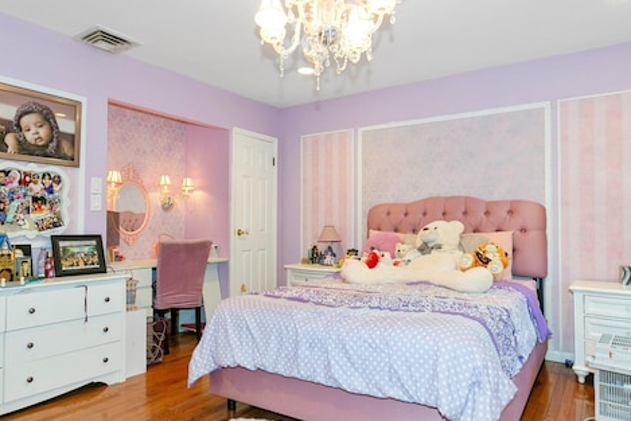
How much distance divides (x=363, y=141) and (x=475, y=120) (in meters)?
1.14

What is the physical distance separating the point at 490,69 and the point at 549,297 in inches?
80.9

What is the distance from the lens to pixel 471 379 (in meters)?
1.71

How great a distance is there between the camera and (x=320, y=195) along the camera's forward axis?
4.96 m

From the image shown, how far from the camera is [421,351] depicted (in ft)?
5.95

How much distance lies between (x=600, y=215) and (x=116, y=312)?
3761 millimetres

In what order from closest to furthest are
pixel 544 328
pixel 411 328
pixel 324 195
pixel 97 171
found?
pixel 411 328, pixel 544 328, pixel 97 171, pixel 324 195

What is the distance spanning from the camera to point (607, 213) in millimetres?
3440

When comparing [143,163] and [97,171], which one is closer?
[97,171]

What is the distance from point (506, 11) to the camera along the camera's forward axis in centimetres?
298

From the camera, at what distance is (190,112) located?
14.0 ft

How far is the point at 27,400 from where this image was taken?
264 cm

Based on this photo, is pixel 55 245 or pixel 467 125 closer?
pixel 55 245

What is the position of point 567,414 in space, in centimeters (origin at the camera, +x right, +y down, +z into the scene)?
(149, 121, 254)

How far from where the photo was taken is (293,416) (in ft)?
7.45

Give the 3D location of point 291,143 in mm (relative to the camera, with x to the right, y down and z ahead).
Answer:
(-284, -783, 5244)

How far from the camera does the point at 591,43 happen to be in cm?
347

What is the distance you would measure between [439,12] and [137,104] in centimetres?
249

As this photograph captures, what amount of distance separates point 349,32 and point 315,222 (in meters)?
2.90

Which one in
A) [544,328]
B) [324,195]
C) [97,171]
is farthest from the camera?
[324,195]

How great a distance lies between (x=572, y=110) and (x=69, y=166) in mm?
3973

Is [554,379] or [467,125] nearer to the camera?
[554,379]

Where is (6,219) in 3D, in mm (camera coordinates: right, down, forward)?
(-2086, 68, 2976)
